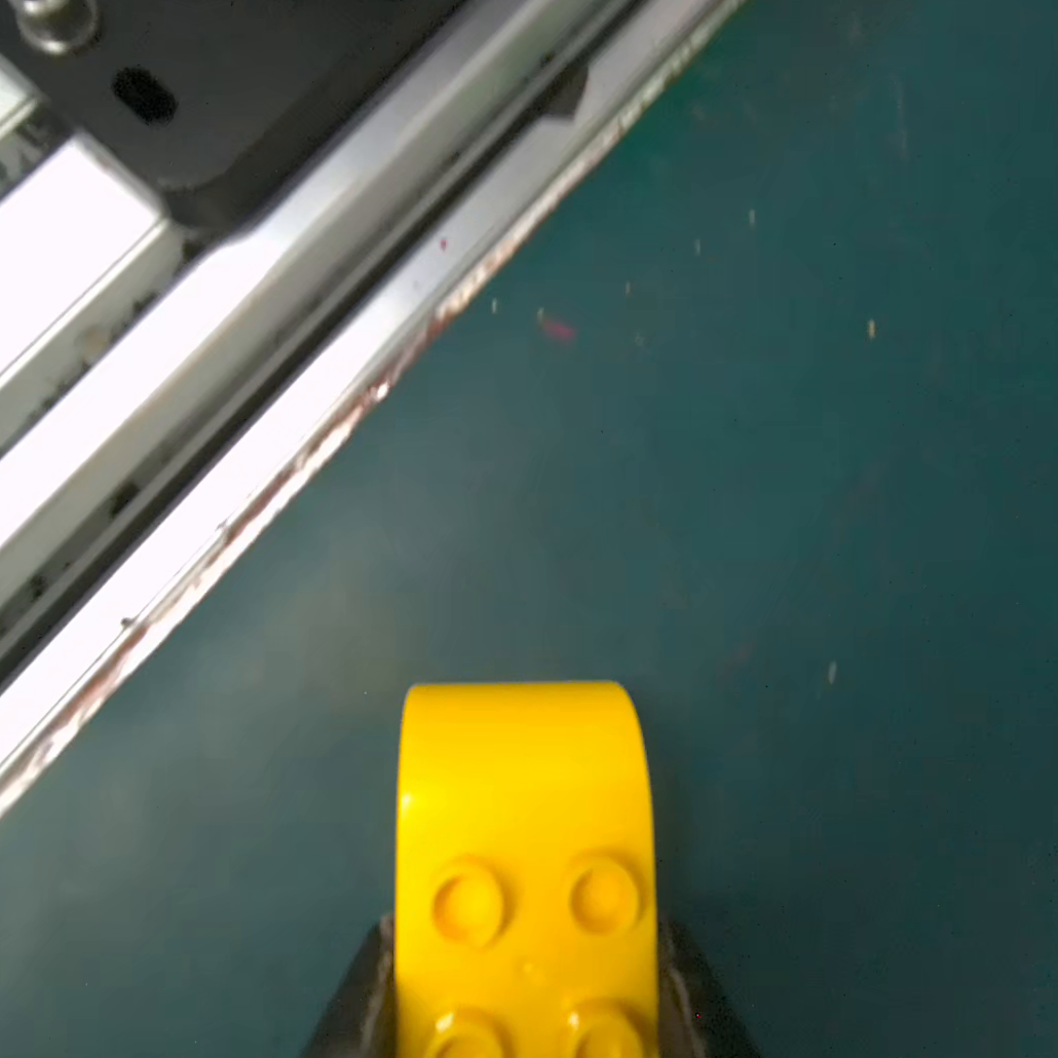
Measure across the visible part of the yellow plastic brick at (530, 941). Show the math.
Physical span ≈ 3.0 cm
Endpoints: (394, 941), (655, 941)
Span in pixels = 655 − 394 = 261 px
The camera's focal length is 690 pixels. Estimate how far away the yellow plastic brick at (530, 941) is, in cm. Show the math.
Depth = focal length × physical span / span in pixels = 690 × 3.0 / 261 = 7.9 cm
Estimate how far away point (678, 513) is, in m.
0.116
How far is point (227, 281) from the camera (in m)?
0.111
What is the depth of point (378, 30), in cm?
11.2
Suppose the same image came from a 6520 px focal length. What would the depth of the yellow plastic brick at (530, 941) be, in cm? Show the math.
Depth = focal length × physical span / span in pixels = 6520 × 3.0 / 261 = 74.9 cm
